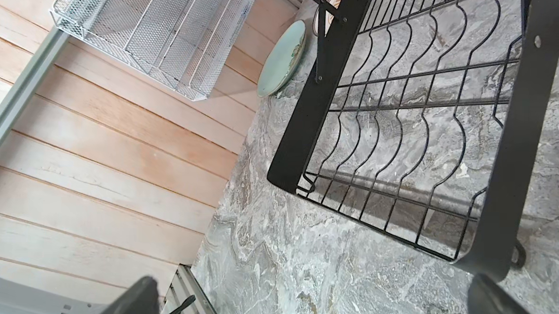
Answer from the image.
**Measure the sideways offset of the black metal dish rack @ (413, 134) from the jaws.
A: left 116 mm B: right 116 mm**
B: right 116 mm

**What's the approach-axis offset to the black metal dish rack @ (413, 134) from the fingertips?
A: 237 mm B: 52 mm C: 111 mm**
A: 237 mm

